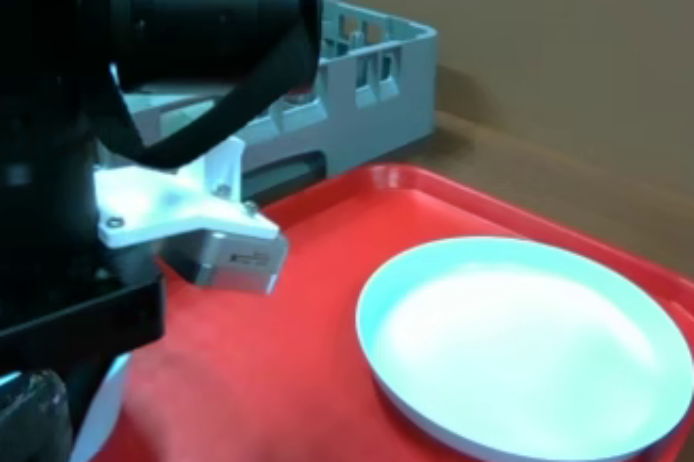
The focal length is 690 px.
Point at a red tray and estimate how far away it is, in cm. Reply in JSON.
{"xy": [262, 448], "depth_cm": 31.8}
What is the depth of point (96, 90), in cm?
19.8
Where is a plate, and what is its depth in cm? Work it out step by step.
Position in the image: (526, 354)
Endpoints: (355, 313), (692, 397)
Apparent span = sqrt((692 - 355)**2 + (397 - 313)**2) = 347 px
Actual span ~ 18.0 cm
Distance from the camera = focal length * actual span / apparent span = 690 * 18.0 / 347 = 35.8 cm
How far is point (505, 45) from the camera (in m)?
0.684
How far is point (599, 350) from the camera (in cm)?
39.7
